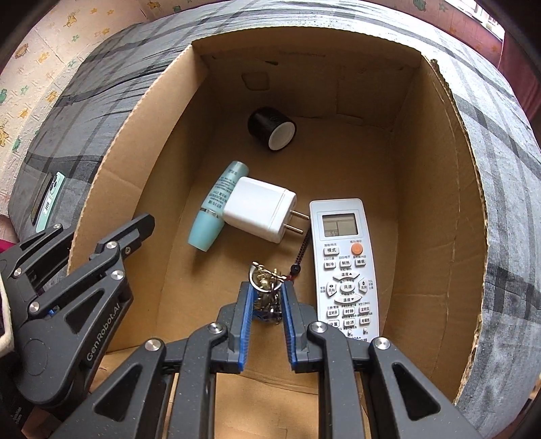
<question>What is the Euclidean distance between the surface at <432, 234> and the surface at <358, 234> (meters)?</question>
<answer>0.061</answer>
<question>whether the surface at <209, 113> is farther from the viewer than the surface at <432, 234>
Answer yes or no.</question>
<answer>yes</answer>
<question>How far is the surface at <299, 152> from where the picture was taken (meters)?</question>
<answer>0.196</answer>
<question>What's the range from the camera to the surface at <274, 132> (meters)?</question>
<answer>0.175</answer>
